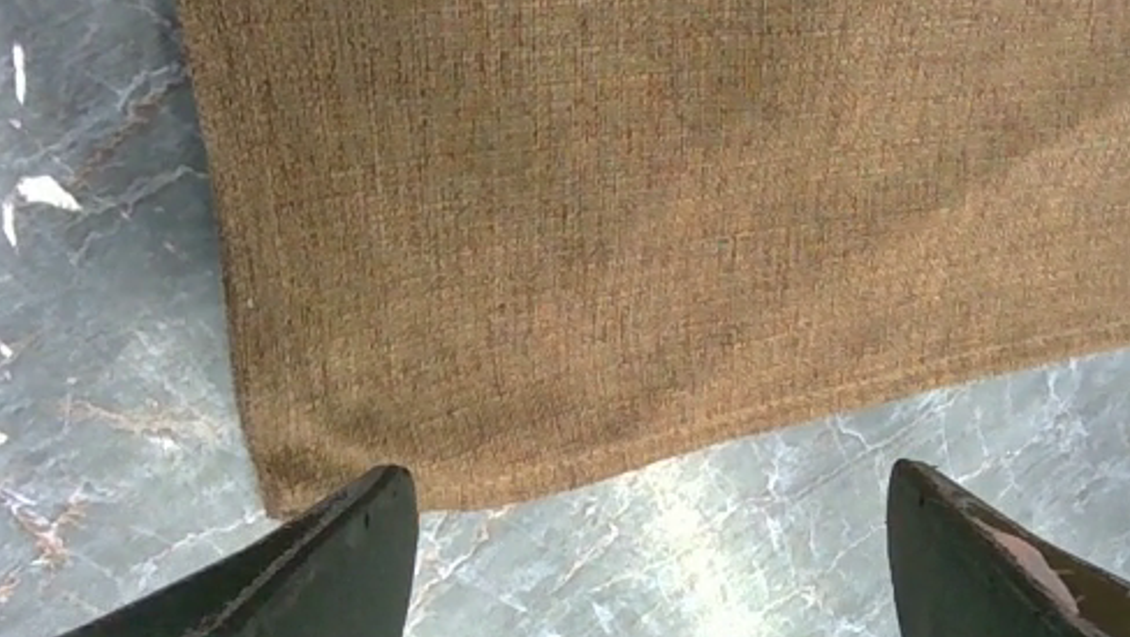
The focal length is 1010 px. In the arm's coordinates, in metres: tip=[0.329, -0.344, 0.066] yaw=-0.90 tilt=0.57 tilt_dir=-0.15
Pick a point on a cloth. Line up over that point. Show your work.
Cloth: at (769, 110)
Spot straight below the gripper: (529, 332)
Offset right in the image ≈ 0.050 m
Offset up in the image ≈ 0.037 m
Image right, in the arm's axes = (cos(yaw), sin(yaw)) = (cos(-0.90), sin(-0.90)) = (0.622, -0.783)
Image up, in the arm's axes = (-sin(yaw), cos(yaw)) = (0.783, 0.622)
Move = offset right · image right + offset up · image up = 0.050 · (0.622, -0.783) + 0.037 · (0.783, 0.622) = (0.060, -0.016) m
Target = tip + move = (0.329, -0.344) + (0.060, -0.016) = (0.389, -0.360) m
Length of the move = √(0.060² + (-0.016)²) = 0.062 m
Already lined up (within 0.02 m)? 0.062 ≥ 0.02, so no
